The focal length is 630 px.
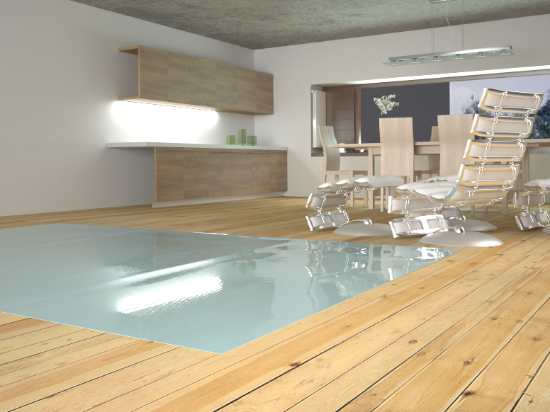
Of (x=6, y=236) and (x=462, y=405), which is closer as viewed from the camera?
(x=462, y=405)

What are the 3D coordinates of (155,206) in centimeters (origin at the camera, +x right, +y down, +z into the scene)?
(-146, 0, 771)

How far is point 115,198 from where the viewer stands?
26.0 feet

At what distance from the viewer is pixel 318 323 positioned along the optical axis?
2105 millimetres

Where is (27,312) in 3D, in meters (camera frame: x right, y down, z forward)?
(-0.88, 0.38, 2.28)

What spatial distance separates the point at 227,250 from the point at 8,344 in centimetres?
202

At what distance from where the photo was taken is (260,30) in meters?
8.90

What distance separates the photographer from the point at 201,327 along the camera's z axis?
2.06m

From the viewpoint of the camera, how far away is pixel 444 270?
3.11 metres

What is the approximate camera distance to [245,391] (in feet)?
4.89

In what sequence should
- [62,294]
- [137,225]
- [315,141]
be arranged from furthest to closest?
[315,141] → [137,225] → [62,294]

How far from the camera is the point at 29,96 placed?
6782 millimetres

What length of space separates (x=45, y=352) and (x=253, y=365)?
1.98 feet

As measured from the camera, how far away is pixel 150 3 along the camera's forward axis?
733 centimetres

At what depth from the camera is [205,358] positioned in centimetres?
174

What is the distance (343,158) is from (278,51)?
2111 mm

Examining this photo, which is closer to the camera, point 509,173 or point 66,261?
point 66,261

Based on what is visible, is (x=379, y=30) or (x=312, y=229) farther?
(x=379, y=30)

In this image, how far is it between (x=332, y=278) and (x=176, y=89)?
19.3 ft

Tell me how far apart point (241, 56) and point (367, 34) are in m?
2.14

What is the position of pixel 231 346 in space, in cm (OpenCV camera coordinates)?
(-13, 41, 184)

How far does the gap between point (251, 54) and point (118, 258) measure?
24.1 ft

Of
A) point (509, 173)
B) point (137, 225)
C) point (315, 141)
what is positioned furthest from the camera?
point (315, 141)
